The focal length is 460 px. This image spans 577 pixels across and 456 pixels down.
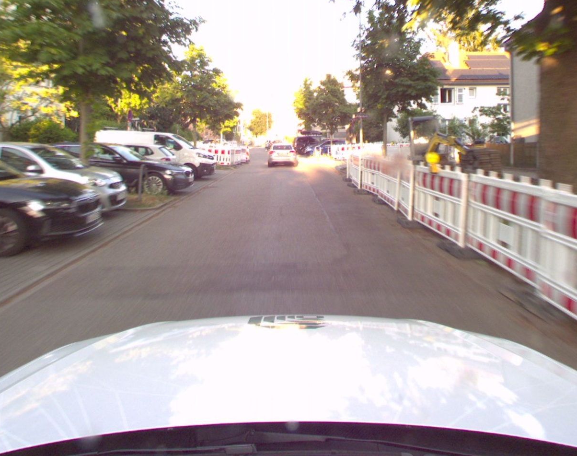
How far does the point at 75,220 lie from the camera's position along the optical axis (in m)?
6.78

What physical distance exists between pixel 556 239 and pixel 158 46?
10.2 meters

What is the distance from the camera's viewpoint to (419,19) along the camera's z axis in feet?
25.7

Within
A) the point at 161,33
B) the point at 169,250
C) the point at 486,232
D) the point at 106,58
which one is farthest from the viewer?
the point at 161,33

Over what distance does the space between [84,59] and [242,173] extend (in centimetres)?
1310

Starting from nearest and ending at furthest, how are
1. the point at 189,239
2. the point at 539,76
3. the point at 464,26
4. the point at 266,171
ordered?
the point at 189,239 < the point at 539,76 < the point at 464,26 < the point at 266,171

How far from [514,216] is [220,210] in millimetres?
6579

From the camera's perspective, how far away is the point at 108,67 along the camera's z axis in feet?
36.1

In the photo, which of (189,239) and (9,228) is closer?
(9,228)

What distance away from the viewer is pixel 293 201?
11.8 meters

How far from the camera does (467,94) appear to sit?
36842 millimetres

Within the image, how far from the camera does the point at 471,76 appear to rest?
36877mm

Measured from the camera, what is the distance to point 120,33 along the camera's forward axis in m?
11.2

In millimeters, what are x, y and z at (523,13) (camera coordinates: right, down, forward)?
(4696, -4189, 8760)

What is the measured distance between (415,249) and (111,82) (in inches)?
398

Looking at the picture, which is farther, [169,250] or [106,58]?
[106,58]

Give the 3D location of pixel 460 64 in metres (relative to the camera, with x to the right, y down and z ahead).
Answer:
(14.99, -14.00, 38.88)

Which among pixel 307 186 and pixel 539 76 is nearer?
pixel 539 76

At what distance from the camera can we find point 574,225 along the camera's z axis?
12.8 feet

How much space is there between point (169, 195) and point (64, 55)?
4657 mm

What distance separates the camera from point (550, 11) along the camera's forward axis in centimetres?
753

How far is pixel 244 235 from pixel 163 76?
8.17 metres

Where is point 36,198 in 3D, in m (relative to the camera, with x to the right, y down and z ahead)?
(-3.47, -0.40, 6.36)
